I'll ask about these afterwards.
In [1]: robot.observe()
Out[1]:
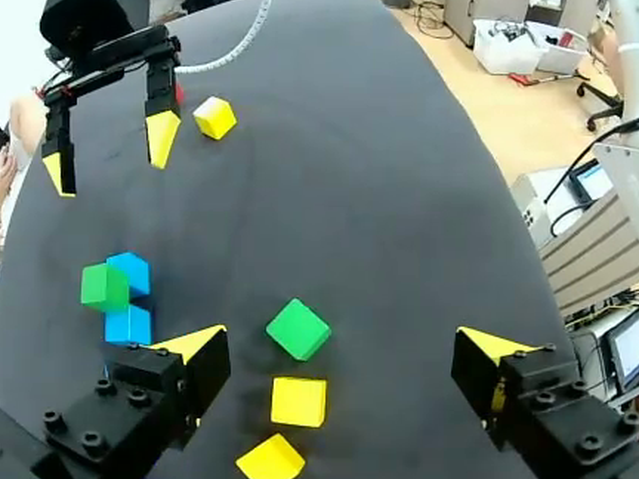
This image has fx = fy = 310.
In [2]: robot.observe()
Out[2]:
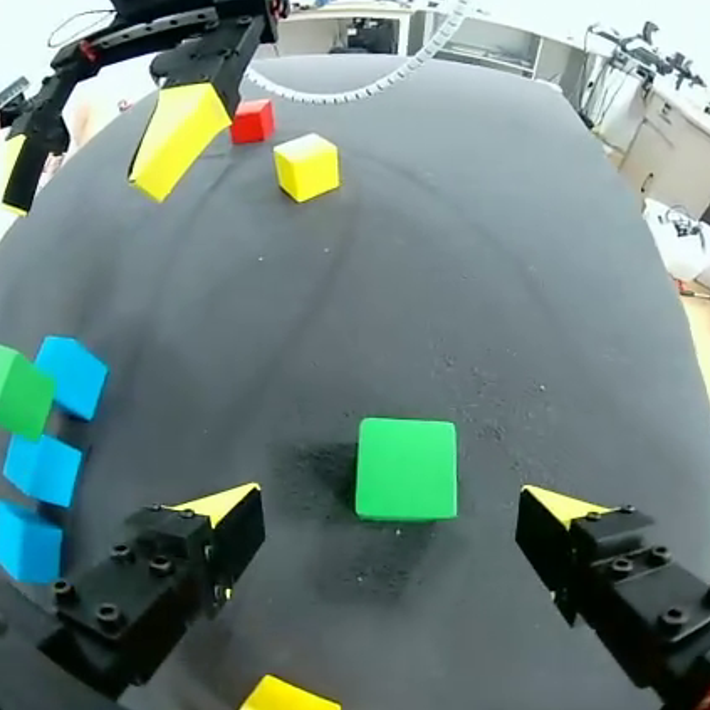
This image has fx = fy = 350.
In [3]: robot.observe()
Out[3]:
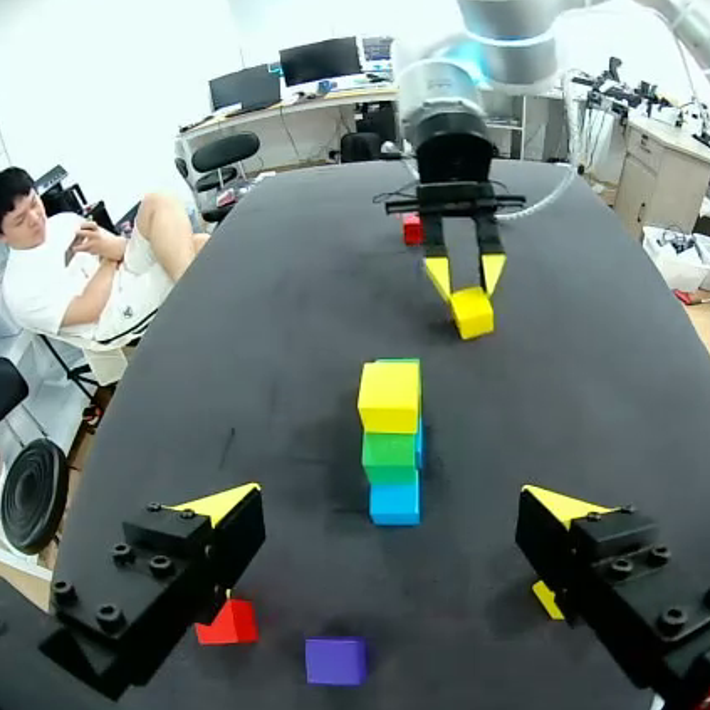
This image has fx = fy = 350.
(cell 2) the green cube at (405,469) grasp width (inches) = 1.2
